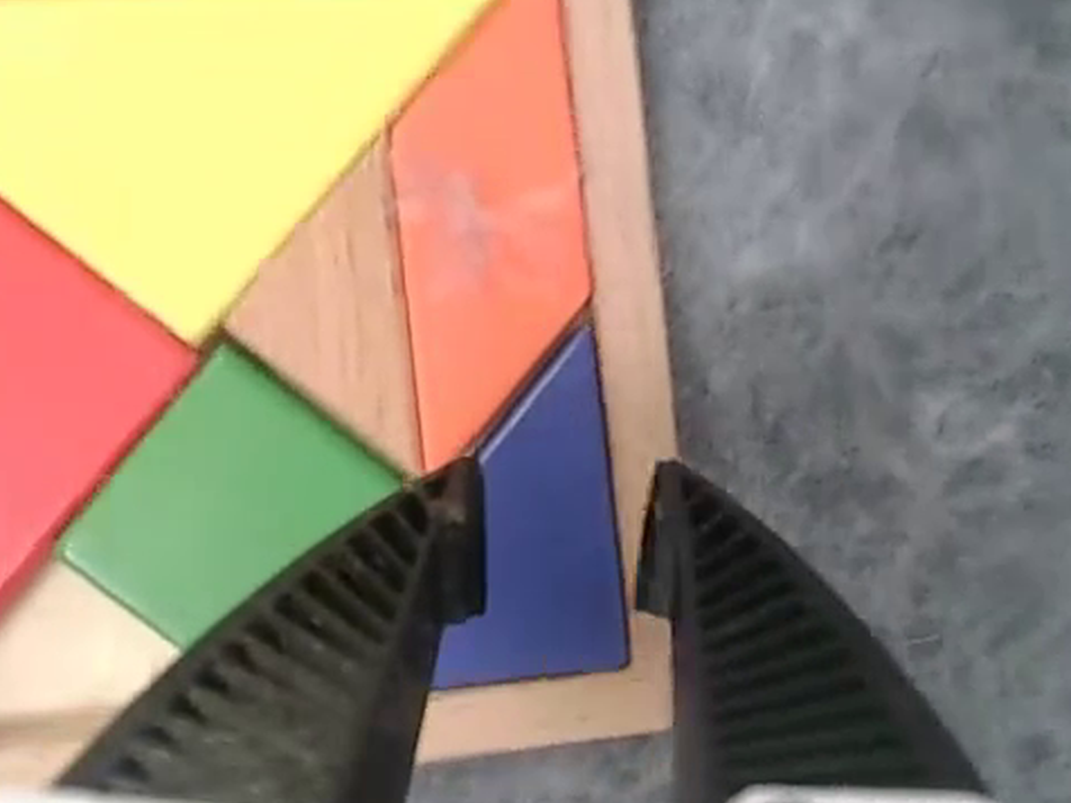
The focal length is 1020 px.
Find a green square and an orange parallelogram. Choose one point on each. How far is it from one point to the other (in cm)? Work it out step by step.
Green square: at (223, 500), depth ≈ 14.2 cm
Orange parallelogram: at (493, 230), depth ≈ 14.7 cm
Offset in the image plane ≈ 5.3 cm
Depth offset = 14.7 - 14.2 = 0.5 cm
Straight-line distance = √(offset in the image plane² + depth offset²) = √(5.3² + 0.5²) = 5.3 cm
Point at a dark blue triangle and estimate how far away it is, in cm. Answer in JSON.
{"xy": [552, 567], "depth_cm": 14.8}
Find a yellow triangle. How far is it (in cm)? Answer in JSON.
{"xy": [167, 95], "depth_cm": 14.3}
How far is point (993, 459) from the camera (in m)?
0.154
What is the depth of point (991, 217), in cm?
15.6
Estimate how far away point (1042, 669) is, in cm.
15.4
